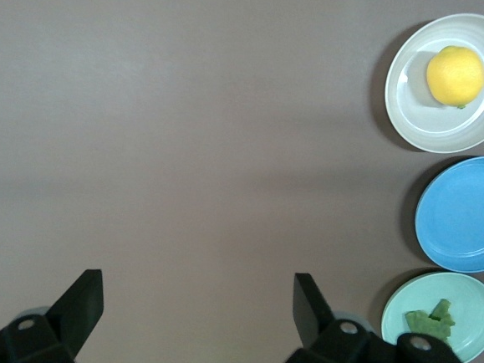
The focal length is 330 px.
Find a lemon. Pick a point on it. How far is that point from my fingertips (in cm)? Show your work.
Where the fingertips would meet: at (198, 288), depth ~ 16.4 cm
Lemon: at (455, 72), depth ~ 43.1 cm
Ahead = object depth - fingertip depth = 43.1 - 16.4 = 26.7 cm
Right of the fingertips ~ 32.7 cm
Down from the fingertips ~ -18.8 cm
Total distance = sqrt(ahead**2 + right**2 + down**2) = sqrt(26.7**2 + 32.7**2 + (-18.8)**2) = 46.2 cm
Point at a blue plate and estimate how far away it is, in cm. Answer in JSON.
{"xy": [449, 216], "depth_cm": 53.2}
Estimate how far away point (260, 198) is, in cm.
53.5
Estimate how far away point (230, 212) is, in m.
0.541
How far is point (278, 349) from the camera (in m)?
0.599
